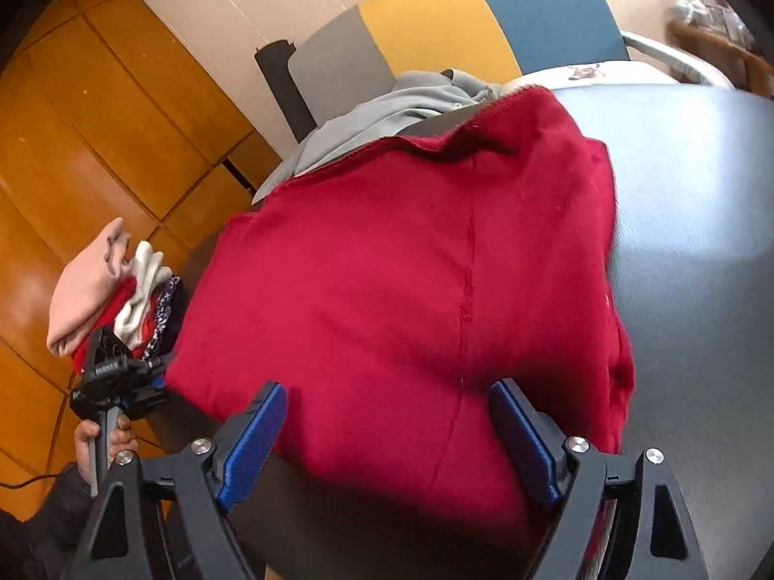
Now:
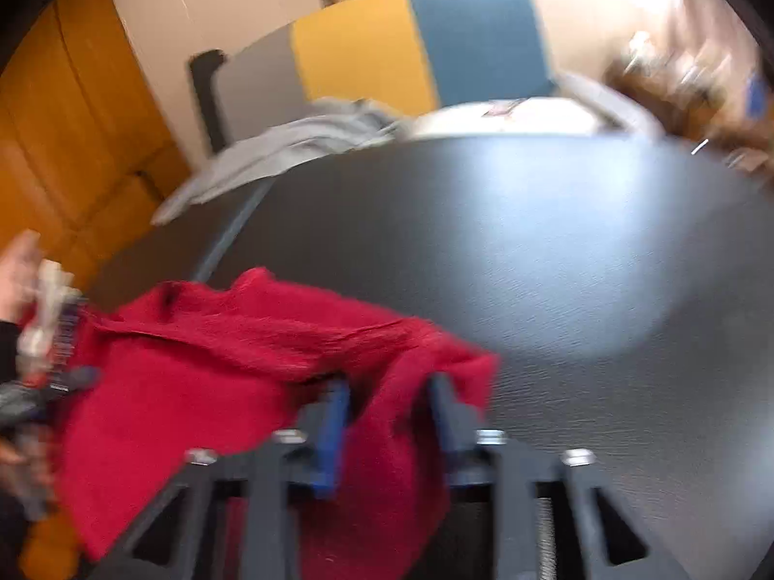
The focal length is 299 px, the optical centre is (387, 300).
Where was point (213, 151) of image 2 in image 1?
[297, 137]
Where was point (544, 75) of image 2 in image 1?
[611, 37]
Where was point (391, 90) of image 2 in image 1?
[473, 61]
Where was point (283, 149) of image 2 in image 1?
[379, 121]
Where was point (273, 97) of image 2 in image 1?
[354, 76]
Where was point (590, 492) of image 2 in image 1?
on the gripper
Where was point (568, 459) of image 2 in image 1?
on the gripper
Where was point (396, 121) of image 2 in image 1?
[484, 89]
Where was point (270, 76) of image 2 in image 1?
[347, 57]
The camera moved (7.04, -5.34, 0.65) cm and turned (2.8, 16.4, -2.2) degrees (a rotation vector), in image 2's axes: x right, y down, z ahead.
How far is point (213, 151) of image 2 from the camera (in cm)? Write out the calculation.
Same point in image 1: (297, 137)
Lens distortion: too large to triangulate
Depth by eye: about 98.9 cm
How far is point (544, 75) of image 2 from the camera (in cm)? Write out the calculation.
Same point in image 1: (611, 37)
Lens distortion: too large to triangulate
Depth by eye: about 58.1 cm
